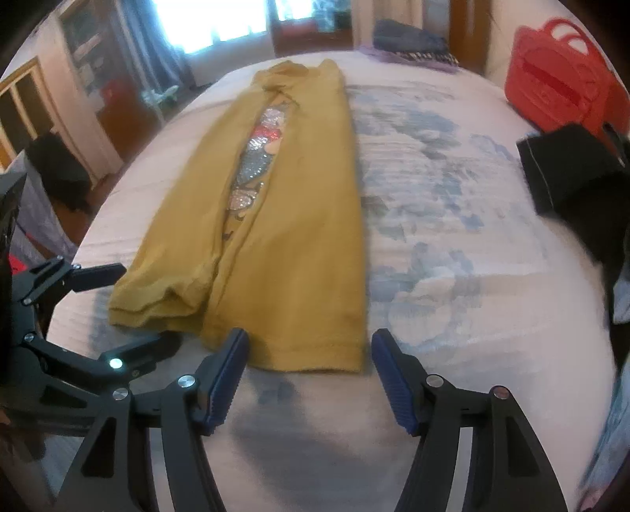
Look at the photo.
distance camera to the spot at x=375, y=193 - 18.1 cm
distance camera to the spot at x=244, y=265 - 14.3 cm
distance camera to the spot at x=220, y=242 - 16.1 cm
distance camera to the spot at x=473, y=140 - 22.2 cm
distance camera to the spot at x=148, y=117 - 168.8 cm
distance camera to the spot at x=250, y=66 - 58.9 cm
